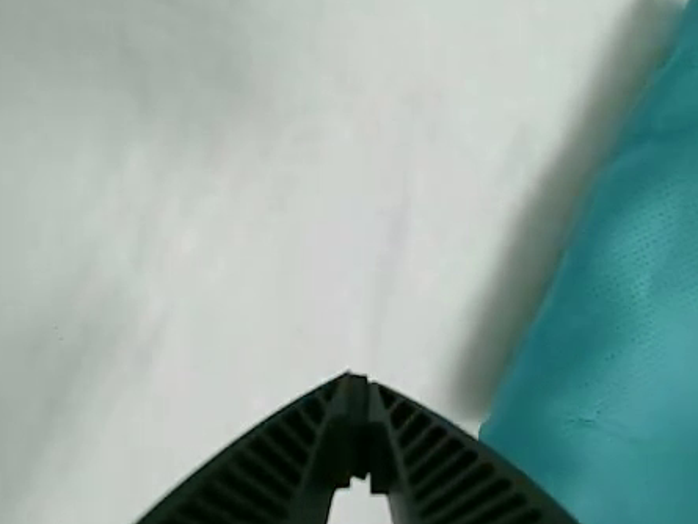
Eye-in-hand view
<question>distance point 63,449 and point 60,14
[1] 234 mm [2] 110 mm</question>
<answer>2</answer>
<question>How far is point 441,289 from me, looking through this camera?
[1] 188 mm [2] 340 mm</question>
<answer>1</answer>
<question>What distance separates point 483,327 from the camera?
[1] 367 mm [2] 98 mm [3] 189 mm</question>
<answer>3</answer>
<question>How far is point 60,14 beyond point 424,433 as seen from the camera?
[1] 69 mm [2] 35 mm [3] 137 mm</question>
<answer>1</answer>
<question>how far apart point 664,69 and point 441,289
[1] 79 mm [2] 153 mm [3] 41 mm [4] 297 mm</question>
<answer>1</answer>
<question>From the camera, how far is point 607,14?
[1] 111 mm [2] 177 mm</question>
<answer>2</answer>
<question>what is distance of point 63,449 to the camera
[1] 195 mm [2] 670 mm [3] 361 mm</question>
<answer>1</answer>
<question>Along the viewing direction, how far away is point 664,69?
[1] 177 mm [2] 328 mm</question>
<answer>1</answer>
